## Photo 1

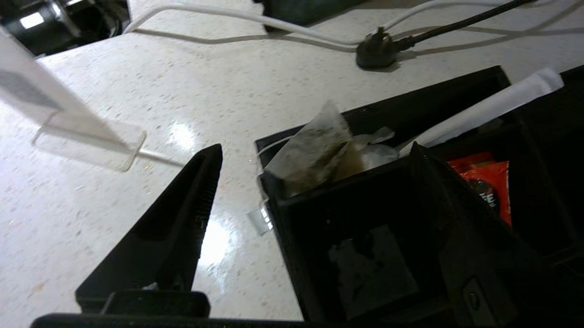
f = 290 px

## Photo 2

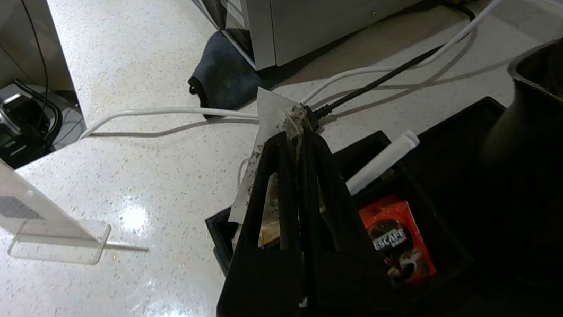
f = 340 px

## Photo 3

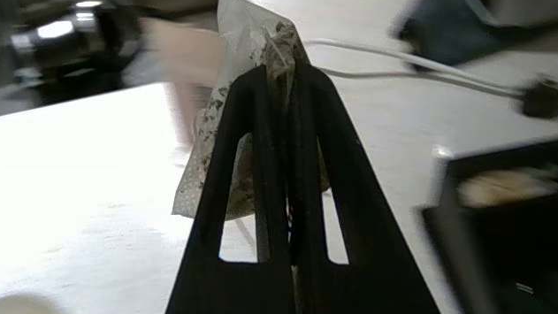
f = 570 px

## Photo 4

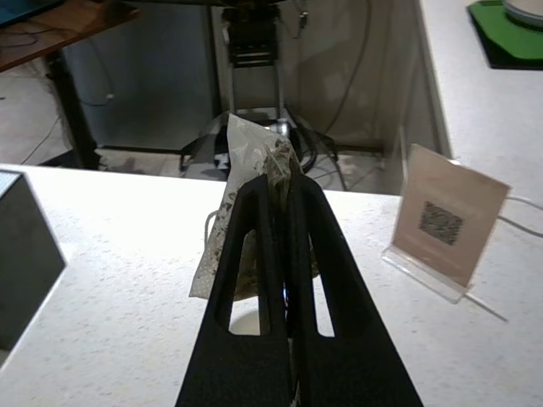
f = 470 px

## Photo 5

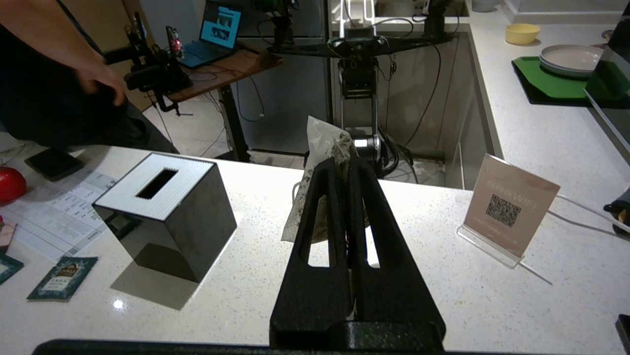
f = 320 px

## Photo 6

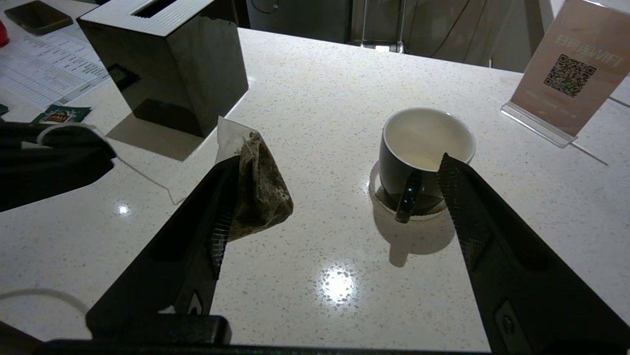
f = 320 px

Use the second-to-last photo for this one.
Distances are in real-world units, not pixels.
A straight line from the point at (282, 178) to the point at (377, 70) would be 828 mm long.
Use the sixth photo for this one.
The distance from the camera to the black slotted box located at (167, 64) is 367 mm.
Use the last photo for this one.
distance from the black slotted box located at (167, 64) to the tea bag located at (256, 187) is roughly 325 mm
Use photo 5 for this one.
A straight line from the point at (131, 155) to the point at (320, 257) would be 607 mm long.
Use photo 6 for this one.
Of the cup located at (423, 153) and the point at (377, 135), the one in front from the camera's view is the cup located at (423, 153).
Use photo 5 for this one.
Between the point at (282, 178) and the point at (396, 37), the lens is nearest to the point at (282, 178).
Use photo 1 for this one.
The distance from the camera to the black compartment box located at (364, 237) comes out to 219 mm.
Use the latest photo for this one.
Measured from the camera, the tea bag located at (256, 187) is 116 mm away.
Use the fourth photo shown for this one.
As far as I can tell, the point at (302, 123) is 1795 mm from the camera.
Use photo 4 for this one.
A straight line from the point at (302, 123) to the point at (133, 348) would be 1413 mm long.
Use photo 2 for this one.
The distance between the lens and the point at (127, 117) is 429 mm.
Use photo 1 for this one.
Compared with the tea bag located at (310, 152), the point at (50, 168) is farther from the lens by 110 mm.
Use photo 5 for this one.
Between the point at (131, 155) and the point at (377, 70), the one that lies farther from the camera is the point at (377, 70).
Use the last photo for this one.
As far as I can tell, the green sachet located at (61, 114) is 500 mm from the camera.
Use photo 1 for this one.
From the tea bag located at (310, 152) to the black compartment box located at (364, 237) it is 102 mm.
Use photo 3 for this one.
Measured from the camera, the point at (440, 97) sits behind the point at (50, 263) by 72 mm.
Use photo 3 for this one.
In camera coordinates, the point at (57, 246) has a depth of 486 mm.
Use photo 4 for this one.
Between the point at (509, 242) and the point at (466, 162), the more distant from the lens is the point at (466, 162).
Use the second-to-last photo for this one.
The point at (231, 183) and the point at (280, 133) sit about 1281 mm from each other.
